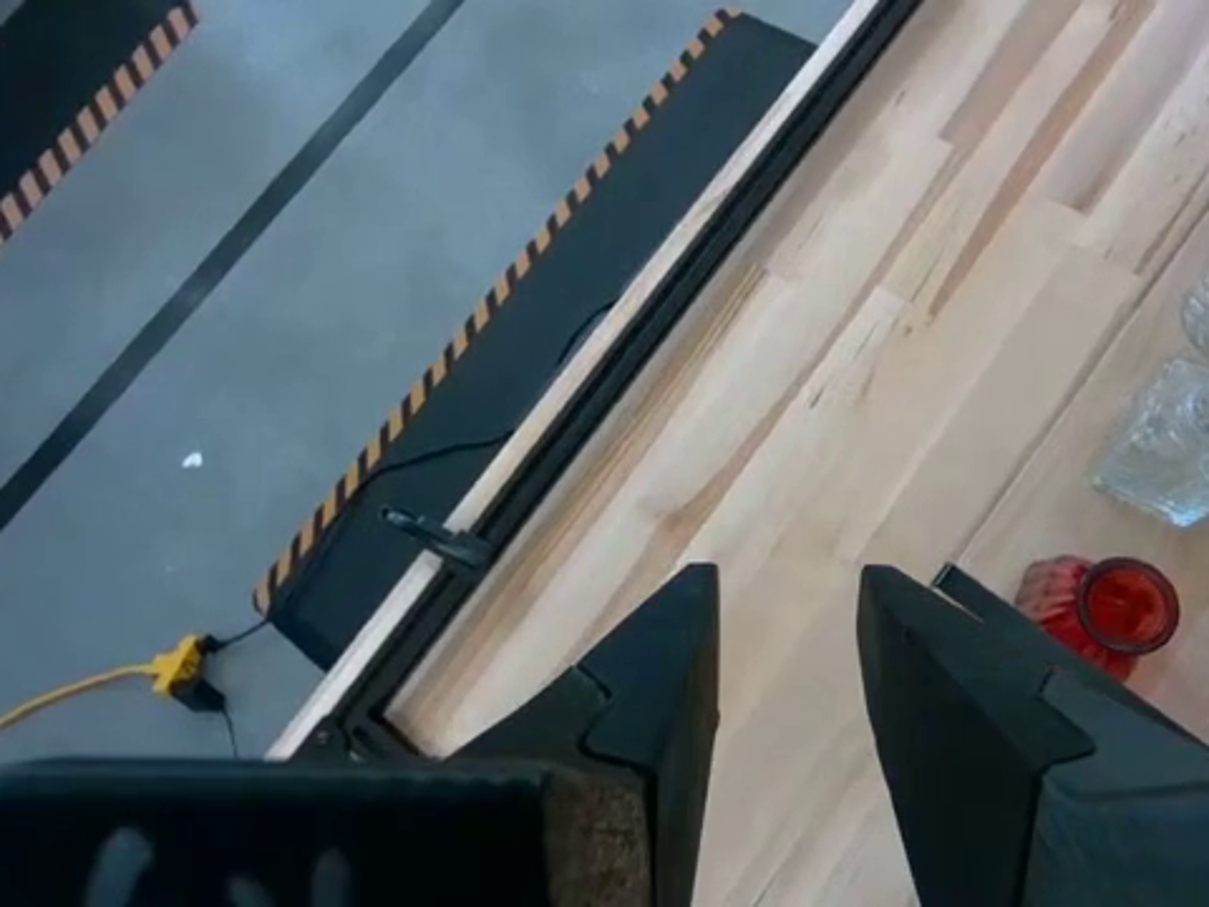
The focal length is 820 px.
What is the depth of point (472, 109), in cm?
175.1
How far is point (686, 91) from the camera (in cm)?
163.4
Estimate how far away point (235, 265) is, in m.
1.727
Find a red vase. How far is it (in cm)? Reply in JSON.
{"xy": [1104, 605], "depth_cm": 34.1}
